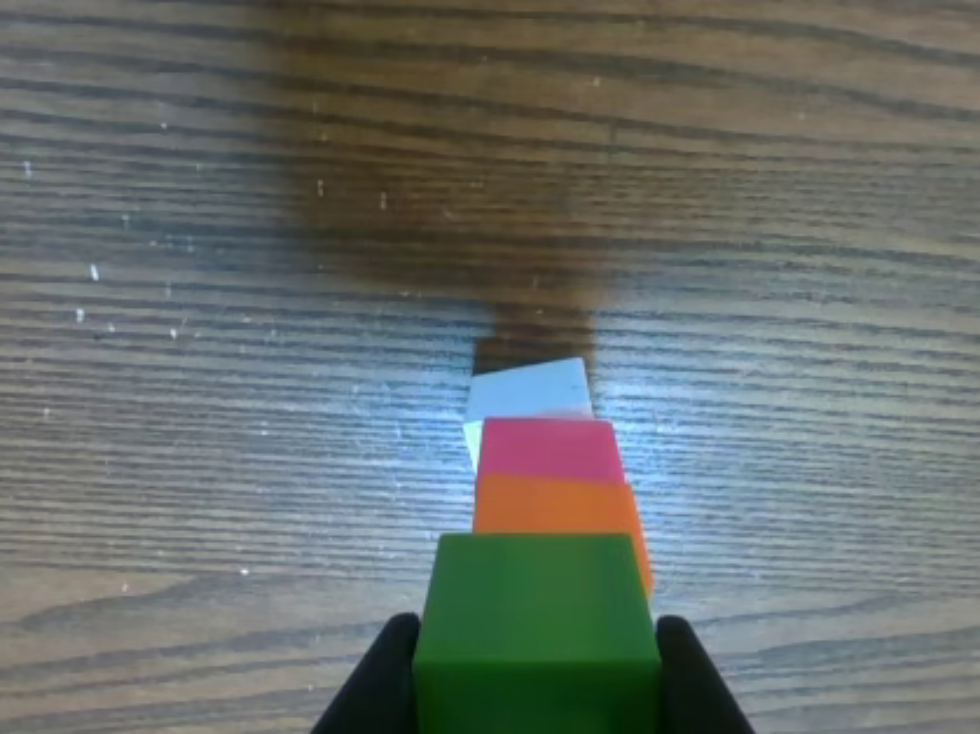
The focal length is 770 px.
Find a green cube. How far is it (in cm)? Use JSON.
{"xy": [536, 655], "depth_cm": 8.4}
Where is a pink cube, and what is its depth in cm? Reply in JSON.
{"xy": [557, 447], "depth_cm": 14.2}
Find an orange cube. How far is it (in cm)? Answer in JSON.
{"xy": [525, 503], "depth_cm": 12.5}
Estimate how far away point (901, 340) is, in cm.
17.1
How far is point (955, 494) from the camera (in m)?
0.188
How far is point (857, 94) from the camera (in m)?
0.150
